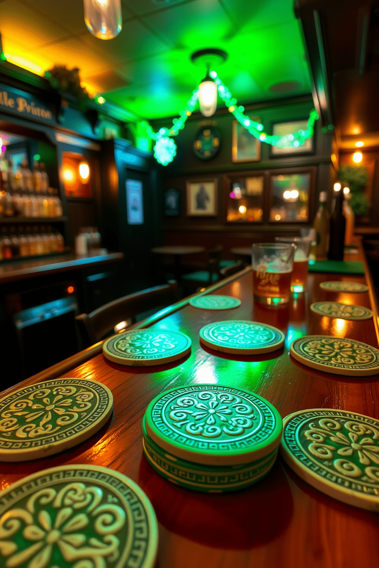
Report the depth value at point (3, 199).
Around 1948mm.
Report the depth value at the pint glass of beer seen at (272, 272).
Around 829mm.
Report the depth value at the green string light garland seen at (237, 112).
Around 3105mm.
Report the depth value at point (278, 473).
Around 448mm.
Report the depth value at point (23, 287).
Around 1709mm.
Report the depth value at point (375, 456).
Around 445mm.
